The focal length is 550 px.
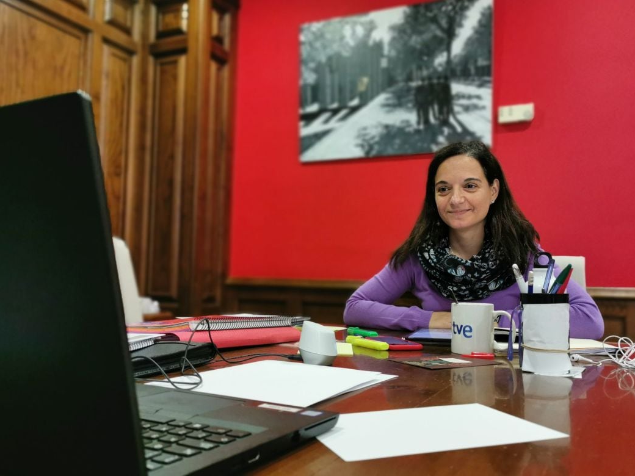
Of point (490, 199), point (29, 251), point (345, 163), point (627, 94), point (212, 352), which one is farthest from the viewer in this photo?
point (345, 163)

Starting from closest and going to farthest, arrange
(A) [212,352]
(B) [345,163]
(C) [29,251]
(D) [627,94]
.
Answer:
(C) [29,251] < (A) [212,352] < (D) [627,94] < (B) [345,163]

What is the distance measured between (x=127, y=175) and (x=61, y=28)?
828 millimetres

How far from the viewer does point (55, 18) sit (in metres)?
2.72

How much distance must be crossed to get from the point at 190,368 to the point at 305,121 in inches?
98.5

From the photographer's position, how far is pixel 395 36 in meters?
3.02

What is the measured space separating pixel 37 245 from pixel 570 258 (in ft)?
6.06

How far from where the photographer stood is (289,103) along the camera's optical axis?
10.8 ft

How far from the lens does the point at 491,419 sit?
588 millimetres

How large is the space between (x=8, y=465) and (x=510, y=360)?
2.80ft

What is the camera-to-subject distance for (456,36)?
287 cm

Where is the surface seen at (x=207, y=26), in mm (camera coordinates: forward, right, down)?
(3197, -638, -1225)

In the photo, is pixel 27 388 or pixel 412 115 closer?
pixel 27 388

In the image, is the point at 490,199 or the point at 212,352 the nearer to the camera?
the point at 212,352

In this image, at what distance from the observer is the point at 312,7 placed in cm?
325

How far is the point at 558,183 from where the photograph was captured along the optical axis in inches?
105

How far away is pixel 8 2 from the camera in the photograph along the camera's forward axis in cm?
250

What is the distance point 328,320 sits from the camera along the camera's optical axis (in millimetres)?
3053

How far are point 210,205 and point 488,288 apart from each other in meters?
1.99

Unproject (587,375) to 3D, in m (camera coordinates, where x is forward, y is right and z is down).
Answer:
(0.90, 0.44, 0.22)

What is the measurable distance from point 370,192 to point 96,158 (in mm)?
2760

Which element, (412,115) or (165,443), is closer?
(165,443)

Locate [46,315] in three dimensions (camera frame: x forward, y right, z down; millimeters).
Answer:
(367, -180, 51)
